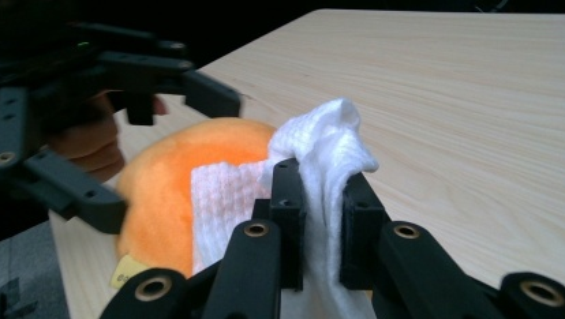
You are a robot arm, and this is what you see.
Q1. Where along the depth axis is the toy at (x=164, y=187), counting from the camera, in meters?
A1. 0.107 m

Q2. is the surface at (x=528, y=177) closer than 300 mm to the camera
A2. Yes

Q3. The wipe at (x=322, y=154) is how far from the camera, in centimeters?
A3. 9.0 cm

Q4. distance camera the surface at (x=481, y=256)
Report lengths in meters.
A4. 0.171 m

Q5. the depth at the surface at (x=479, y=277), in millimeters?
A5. 162 mm

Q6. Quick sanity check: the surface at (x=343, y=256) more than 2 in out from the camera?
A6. Yes

